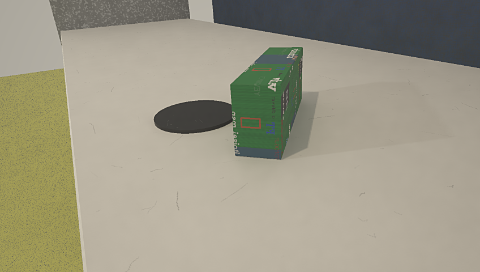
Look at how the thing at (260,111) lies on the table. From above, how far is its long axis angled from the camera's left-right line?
74°
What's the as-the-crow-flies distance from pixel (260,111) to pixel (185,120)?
0.122 meters
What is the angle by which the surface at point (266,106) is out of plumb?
0°
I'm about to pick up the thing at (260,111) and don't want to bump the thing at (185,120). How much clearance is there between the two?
0.024 meters
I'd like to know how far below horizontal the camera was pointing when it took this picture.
25°
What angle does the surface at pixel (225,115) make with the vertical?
90°
